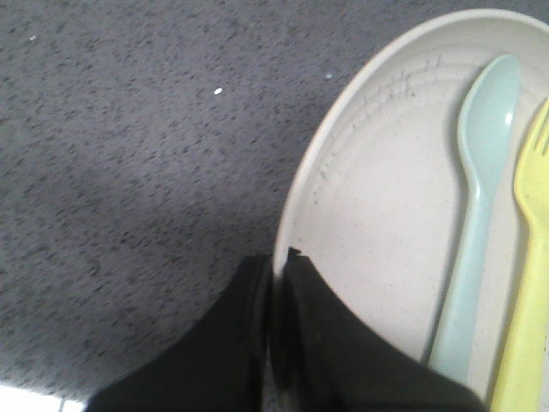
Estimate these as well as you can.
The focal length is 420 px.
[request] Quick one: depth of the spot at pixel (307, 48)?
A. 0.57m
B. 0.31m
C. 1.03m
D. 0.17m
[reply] B. 0.31m
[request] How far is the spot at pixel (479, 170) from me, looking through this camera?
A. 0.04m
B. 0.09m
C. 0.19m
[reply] C. 0.19m
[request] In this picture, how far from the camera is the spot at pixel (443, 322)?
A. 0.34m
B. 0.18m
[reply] B. 0.18m
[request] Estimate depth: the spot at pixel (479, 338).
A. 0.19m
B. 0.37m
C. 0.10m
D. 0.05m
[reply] A. 0.19m
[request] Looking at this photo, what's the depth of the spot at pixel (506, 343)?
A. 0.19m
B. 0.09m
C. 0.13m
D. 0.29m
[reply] A. 0.19m
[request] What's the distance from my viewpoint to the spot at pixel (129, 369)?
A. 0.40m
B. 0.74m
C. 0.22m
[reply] C. 0.22m
